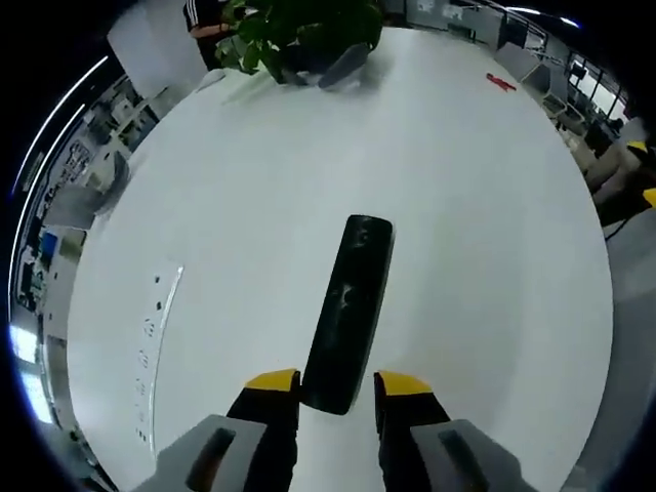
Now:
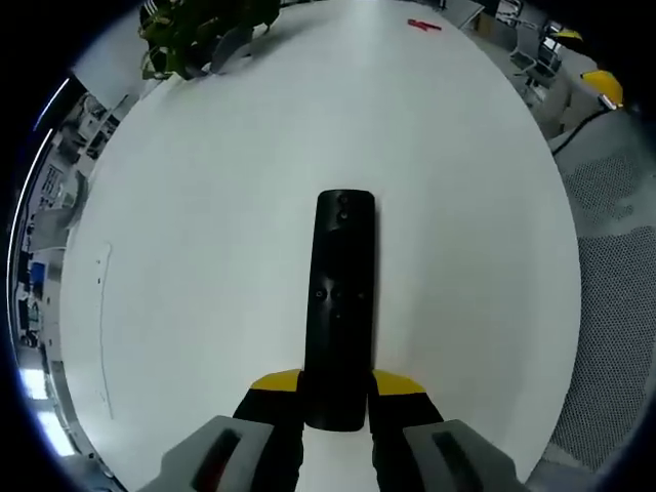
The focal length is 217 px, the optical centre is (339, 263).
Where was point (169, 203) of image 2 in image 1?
[310, 244]
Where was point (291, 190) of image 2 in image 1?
[474, 270]
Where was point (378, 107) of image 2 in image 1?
[513, 194]
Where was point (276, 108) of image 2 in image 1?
[431, 166]
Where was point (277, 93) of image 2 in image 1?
[423, 146]
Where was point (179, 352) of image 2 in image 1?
[340, 422]
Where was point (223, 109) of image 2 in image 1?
[358, 140]
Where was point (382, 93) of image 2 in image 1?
[511, 178]
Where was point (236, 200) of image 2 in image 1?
[422, 269]
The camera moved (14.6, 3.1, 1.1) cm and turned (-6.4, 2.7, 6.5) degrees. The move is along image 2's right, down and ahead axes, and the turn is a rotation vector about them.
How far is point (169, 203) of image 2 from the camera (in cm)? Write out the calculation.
Same point in image 1: (310, 244)
Lens distortion: too large to triangulate
Depth by eye: about 17.3 cm
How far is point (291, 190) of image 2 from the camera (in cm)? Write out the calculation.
Same point in image 1: (474, 270)
Lens distortion: too large to triangulate
Depth by eye: about 15.7 cm
